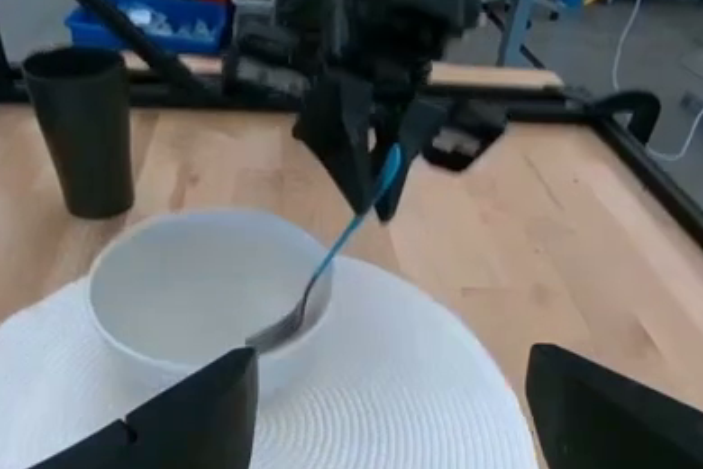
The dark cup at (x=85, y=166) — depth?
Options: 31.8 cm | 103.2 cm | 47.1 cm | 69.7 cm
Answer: 47.1 cm
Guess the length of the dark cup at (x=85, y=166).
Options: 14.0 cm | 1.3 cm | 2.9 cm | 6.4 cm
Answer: 14.0 cm
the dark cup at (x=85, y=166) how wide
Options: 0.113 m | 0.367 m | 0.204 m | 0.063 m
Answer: 0.063 m
